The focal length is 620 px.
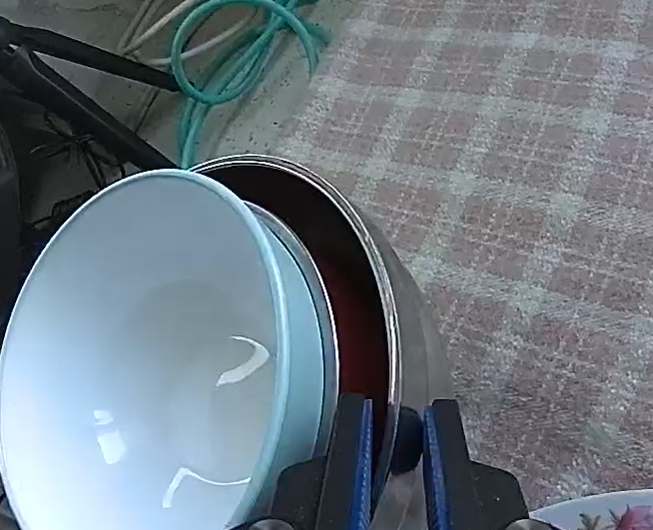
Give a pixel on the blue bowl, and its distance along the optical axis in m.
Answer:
(157, 367), 0.182 m

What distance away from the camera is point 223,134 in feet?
1.408

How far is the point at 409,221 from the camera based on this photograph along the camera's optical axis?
0.877 ft

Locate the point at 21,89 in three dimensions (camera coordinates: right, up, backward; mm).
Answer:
(-199, 111, -353)

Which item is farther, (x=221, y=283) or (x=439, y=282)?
(x=439, y=282)

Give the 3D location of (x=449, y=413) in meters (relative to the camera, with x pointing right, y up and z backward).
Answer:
(0.022, -0.028, -0.110)

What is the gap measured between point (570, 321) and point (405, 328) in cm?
10.6

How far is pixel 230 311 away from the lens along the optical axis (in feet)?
0.569

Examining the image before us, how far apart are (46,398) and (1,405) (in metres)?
0.015

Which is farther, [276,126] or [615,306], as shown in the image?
[276,126]

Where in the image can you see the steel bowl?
(401, 287)

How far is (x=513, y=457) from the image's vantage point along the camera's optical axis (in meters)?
0.206

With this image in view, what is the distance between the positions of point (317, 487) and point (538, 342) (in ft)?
0.472

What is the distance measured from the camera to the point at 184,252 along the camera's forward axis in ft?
0.566

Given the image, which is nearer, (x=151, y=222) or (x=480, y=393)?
(x=151, y=222)

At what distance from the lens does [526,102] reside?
0.827 feet

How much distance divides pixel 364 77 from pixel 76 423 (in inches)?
8.88

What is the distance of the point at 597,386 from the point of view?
0.195 metres

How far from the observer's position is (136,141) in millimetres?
391
